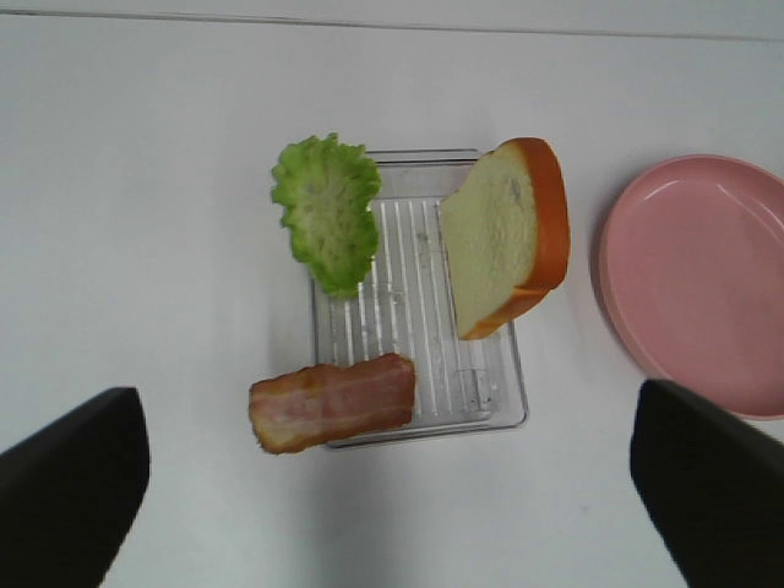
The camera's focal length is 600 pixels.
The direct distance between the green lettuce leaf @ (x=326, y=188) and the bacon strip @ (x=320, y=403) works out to 15 centimeters.
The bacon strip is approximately 5 centimeters in width.
